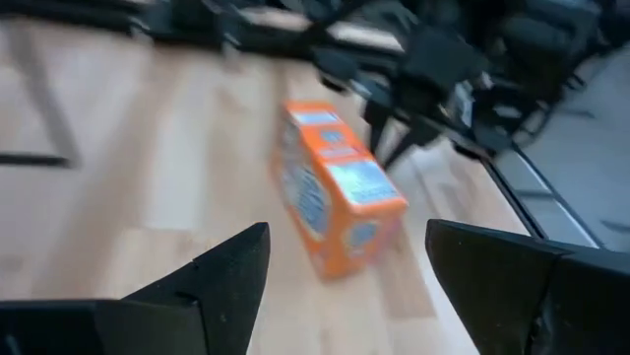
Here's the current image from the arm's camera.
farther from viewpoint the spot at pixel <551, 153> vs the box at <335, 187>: spot at pixel <551, 153>
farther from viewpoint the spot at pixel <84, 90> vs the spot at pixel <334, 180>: spot at pixel <84, 90>
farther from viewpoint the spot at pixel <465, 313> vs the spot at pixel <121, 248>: spot at pixel <121, 248>
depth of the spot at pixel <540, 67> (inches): 10.1
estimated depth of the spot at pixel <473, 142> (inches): 10.7
